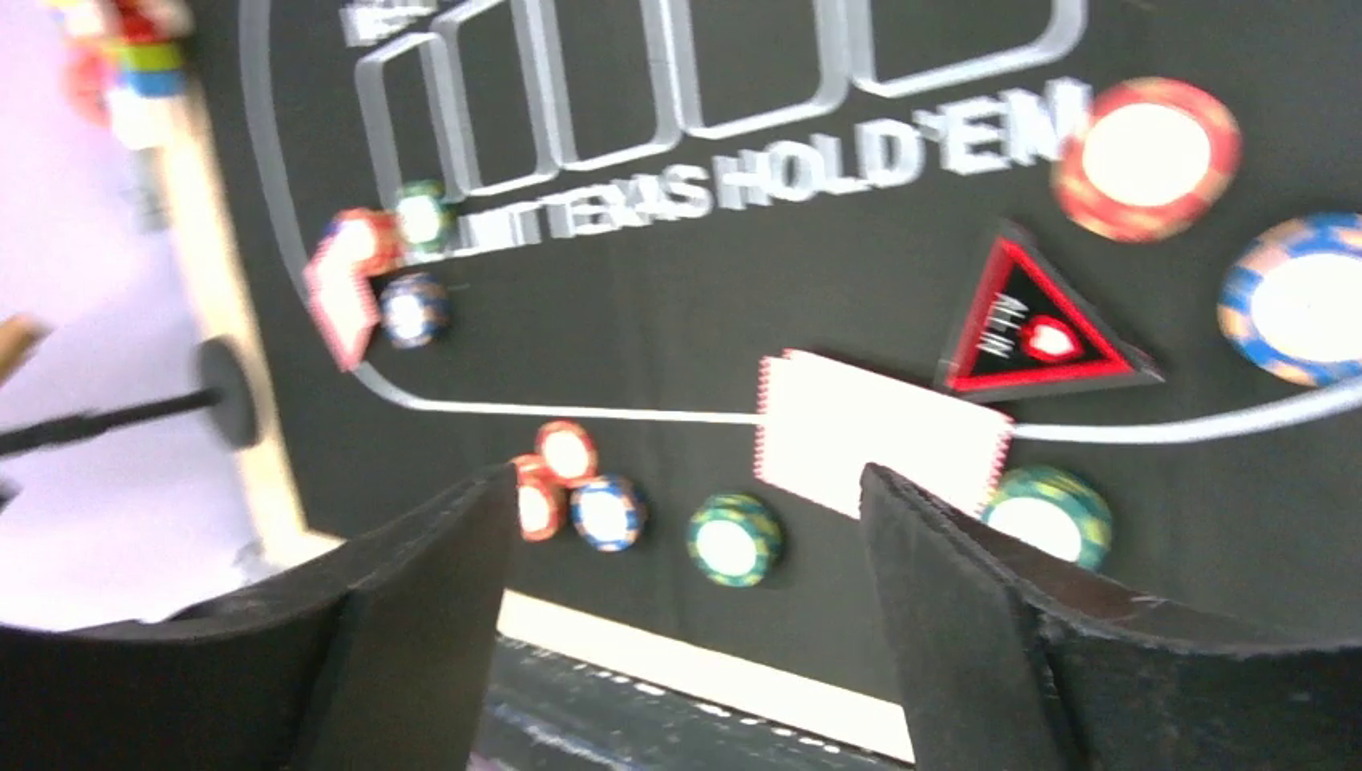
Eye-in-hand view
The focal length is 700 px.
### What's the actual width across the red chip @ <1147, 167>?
Probably around 4.2 cm.

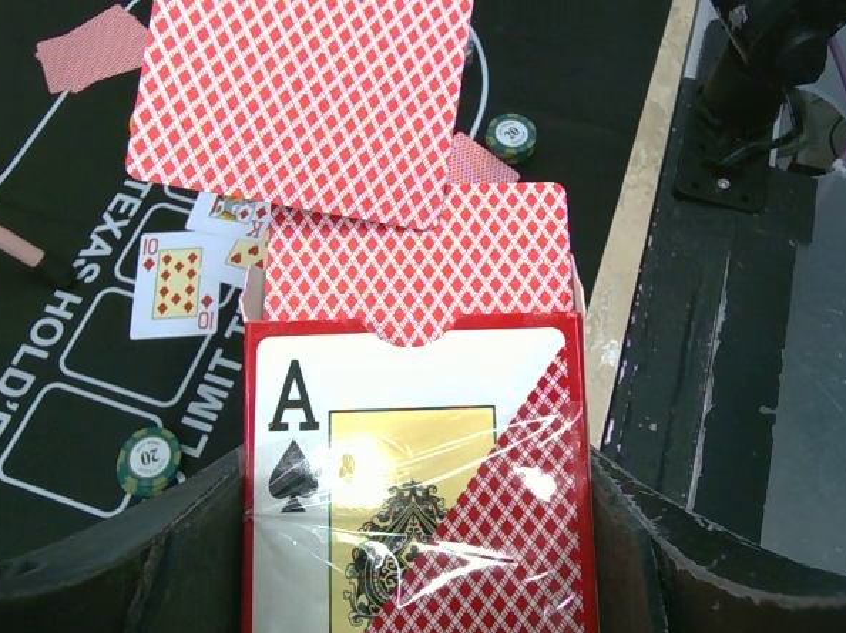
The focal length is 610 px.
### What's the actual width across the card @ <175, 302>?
Probably around 6.3 cm.

